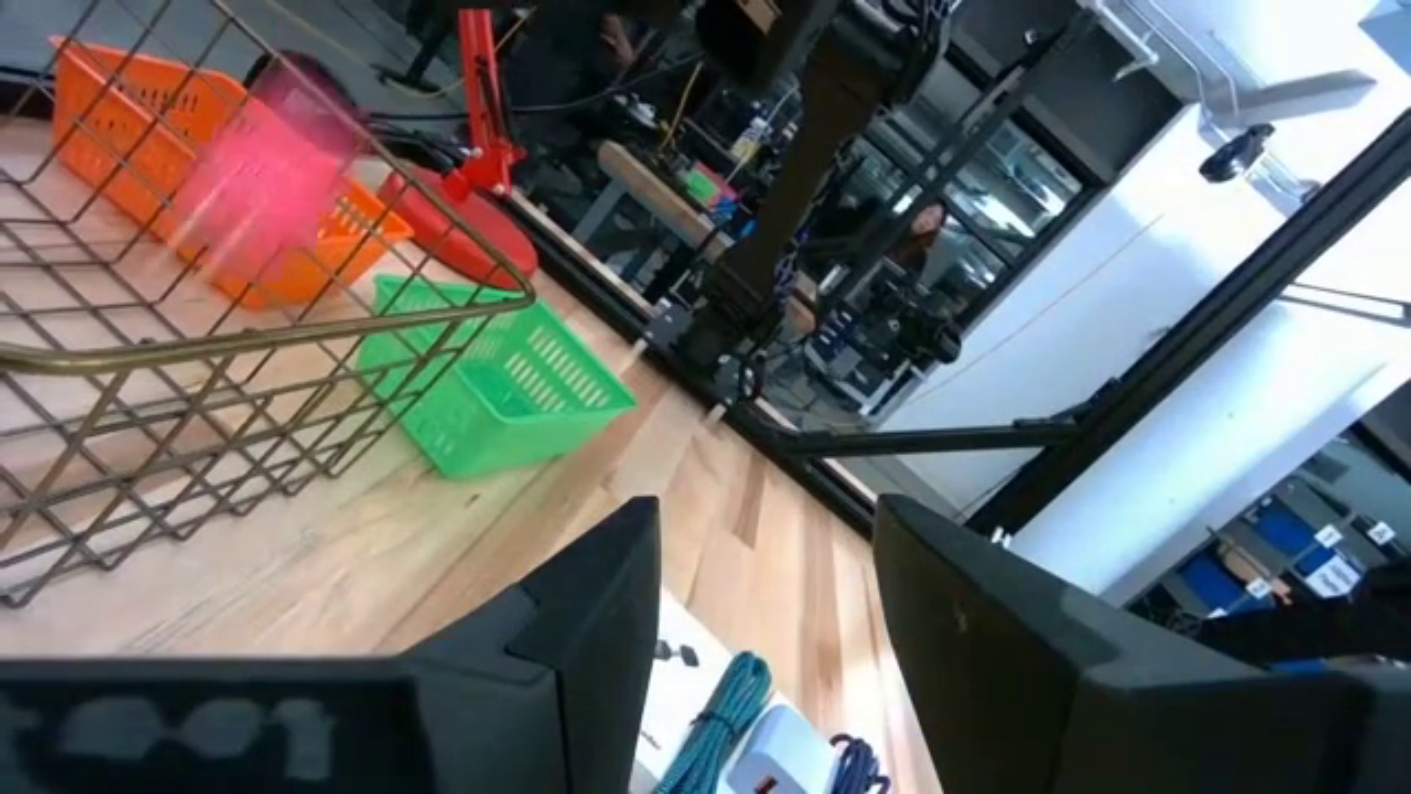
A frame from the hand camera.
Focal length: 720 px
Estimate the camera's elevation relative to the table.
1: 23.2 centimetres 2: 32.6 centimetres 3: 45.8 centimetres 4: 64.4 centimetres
1: 23.2 centimetres
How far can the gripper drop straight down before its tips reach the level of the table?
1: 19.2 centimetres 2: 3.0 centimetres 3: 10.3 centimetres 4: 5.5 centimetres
1: 19.2 centimetres
